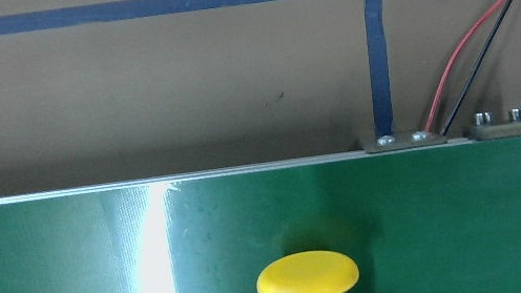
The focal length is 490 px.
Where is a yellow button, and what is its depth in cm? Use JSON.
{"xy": [308, 278], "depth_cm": 19.3}
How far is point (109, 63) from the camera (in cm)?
27.3
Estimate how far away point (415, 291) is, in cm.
21.0
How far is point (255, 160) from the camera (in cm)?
27.5
